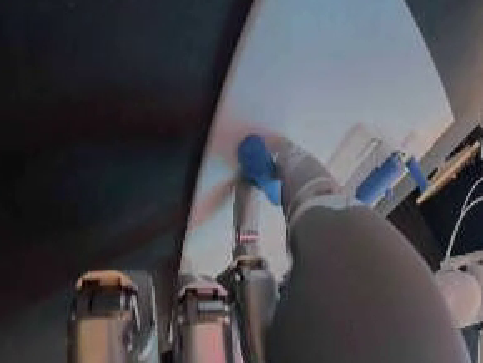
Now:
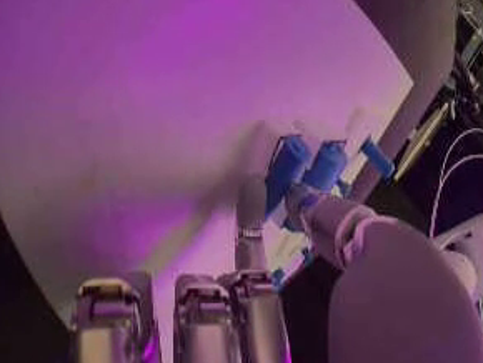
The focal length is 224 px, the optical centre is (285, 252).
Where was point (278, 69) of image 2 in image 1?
[382, 96]
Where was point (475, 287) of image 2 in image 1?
[478, 309]
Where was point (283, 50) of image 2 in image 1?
[388, 86]
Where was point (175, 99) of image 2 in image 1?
[333, 96]
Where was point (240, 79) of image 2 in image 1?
[363, 96]
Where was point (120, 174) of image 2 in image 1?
[288, 127]
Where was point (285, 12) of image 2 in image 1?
[397, 64]
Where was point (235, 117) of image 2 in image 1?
[351, 118]
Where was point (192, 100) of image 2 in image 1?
[339, 100]
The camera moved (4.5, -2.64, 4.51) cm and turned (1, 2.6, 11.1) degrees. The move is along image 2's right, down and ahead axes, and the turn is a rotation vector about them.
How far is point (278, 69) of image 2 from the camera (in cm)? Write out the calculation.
Match in image 1: (382, 96)
Lens distortion: too large to triangulate
Depth by eye ≈ 8.9 cm
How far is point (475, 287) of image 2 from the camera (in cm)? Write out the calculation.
Match in image 1: (478, 309)
Lens distortion: too large to triangulate
Depth by eye ≈ 28.7 cm
